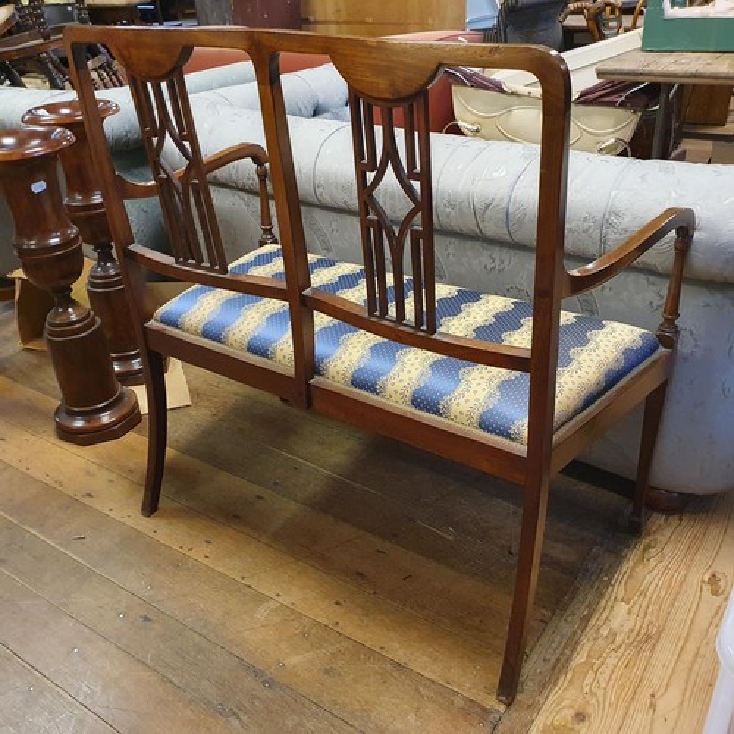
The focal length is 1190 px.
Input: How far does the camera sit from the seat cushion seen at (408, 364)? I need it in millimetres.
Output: 2191 millimetres
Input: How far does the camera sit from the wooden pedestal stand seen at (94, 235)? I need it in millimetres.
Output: 3082 millimetres
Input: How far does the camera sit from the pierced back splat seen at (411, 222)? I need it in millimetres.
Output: 1964 millimetres
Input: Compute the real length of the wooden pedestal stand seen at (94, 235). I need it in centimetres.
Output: 75.1 centimetres
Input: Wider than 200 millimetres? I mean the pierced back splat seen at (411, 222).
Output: nope
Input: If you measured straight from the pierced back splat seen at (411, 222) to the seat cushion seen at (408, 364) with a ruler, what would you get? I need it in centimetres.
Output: 32.7 centimetres
